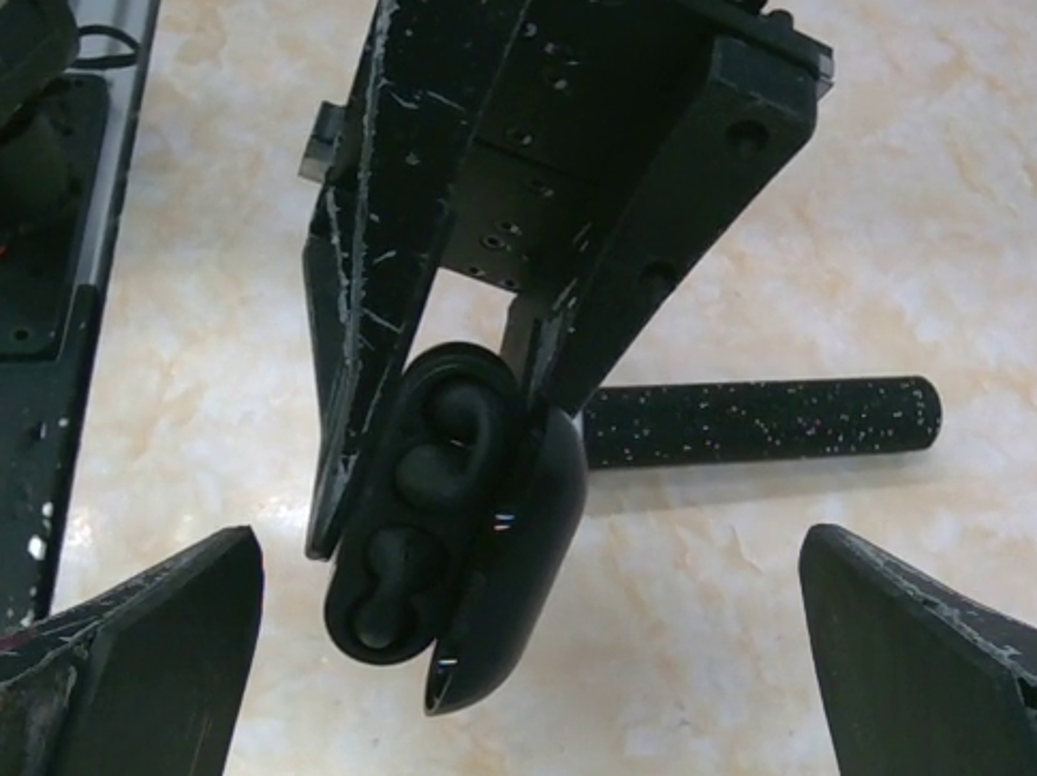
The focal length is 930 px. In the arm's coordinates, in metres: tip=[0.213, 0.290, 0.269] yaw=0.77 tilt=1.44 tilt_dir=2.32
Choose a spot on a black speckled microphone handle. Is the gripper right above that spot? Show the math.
Black speckled microphone handle: pixel (740, 422)
Spot straight below the gripper: (515, 598)
Gap right in the picture: about 0.130 m
Gap up in the picture: about 0.176 m
Picture right, in the arm's axes = (cos(yaw), sin(yaw)) = (cos(0.77), sin(0.77)) = (0.718, 0.696)
Picture up, in the arm's axes = (-sin(yaw), cos(yaw)) = (-0.696, 0.718)
Move = gap right * picture right + gap up * picture up = 0.130 * (0.718, 0.696) + 0.176 * (-0.696, 0.718) = (-0.029, 0.217) m
Target = tip + move = (0.213, 0.290) + (-0.029, 0.217) = (0.184, 0.507) m
Distance to move = sqrt((-0.029)^2 + 0.217^2) = 0.219 m
Lined up (within 0.02 m)? 0.219 >= 0.02, so no
